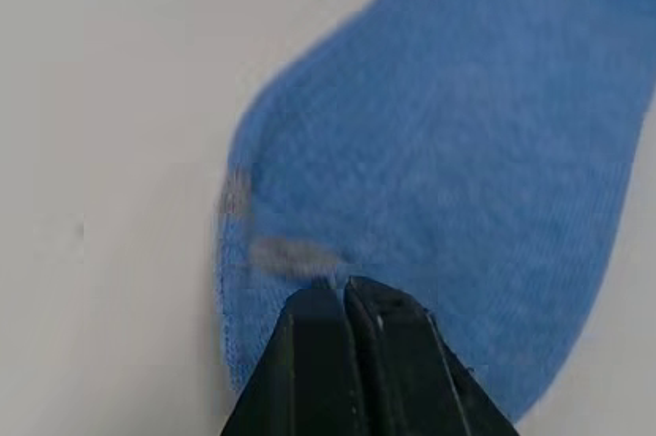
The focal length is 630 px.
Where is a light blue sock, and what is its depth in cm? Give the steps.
Position in the image: (441, 152)
Edge pixels: (276, 79), (618, 225)
Size in pixels = sqrt((618 - 276)^2 + (225 - 79)^2) = 372 px
Physical size: about 7.5 cm
Depth = focal length * physical size / size in pixels = 630 * 7.5 / 372 = 12.7 cm
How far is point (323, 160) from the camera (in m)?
0.12
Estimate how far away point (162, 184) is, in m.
0.12
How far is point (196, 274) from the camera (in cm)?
11.1
